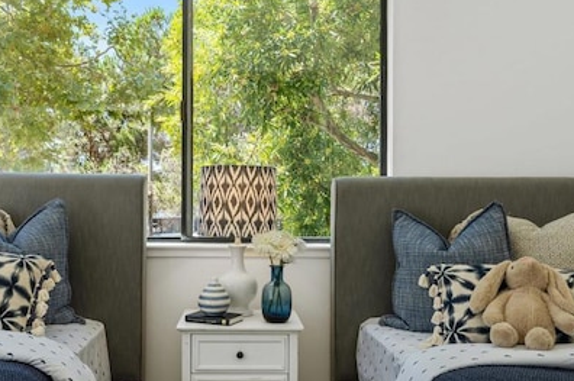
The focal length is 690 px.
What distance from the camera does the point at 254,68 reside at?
123 inches

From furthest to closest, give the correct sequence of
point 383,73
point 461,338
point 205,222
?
point 383,73, point 205,222, point 461,338

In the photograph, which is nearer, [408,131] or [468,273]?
[468,273]

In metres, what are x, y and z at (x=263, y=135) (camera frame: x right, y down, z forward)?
(-0.11, -0.25, 3.13)

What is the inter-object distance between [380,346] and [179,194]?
118 cm

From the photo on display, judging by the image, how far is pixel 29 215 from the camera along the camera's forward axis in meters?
2.75

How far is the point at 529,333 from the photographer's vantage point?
2130 millimetres

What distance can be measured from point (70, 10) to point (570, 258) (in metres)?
2.34

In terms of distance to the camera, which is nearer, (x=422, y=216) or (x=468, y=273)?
(x=468, y=273)

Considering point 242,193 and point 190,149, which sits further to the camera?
point 190,149

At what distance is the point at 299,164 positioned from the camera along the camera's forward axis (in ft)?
10.3

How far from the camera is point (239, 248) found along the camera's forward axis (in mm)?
2745

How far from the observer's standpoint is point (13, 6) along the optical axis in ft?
10.1

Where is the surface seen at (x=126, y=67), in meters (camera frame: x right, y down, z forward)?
(-0.73, -0.56, 3.11)

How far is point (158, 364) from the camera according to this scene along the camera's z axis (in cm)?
294

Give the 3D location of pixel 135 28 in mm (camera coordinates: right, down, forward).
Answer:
(-691, -741, 3110)

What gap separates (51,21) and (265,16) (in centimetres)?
98

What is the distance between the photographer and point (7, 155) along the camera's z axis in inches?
121

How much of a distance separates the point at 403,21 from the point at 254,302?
1377 millimetres

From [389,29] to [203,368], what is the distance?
5.45 feet

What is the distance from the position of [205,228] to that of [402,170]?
3.02 ft

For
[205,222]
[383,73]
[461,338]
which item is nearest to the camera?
[461,338]

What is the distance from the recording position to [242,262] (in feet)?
9.11
